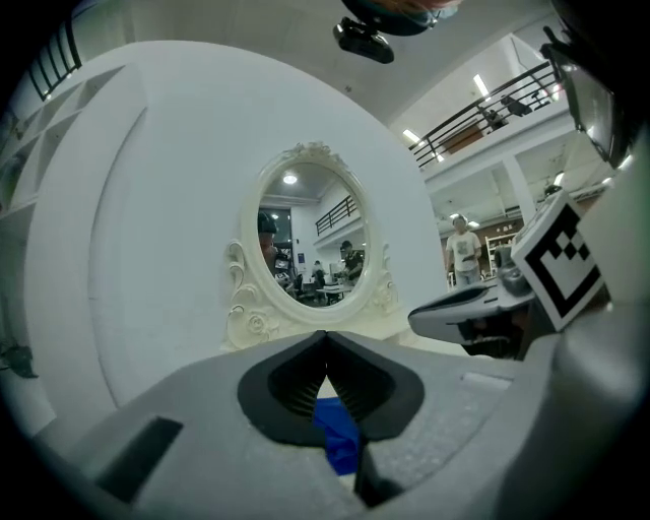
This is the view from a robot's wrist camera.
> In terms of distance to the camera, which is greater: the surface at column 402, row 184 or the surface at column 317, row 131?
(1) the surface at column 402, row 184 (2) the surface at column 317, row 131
1
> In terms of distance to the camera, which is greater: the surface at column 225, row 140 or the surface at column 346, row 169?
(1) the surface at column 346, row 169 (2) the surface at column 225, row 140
1
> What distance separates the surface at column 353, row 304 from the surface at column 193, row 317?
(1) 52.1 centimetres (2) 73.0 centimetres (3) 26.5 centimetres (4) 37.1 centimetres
1
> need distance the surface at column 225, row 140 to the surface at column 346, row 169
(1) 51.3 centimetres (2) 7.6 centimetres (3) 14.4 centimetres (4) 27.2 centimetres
1
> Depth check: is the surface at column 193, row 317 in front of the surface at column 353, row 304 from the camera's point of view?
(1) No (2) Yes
2
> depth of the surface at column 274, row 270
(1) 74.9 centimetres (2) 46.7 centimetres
2
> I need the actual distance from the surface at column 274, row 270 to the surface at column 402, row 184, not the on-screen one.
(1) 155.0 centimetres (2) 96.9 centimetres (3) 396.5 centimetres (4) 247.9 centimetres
2
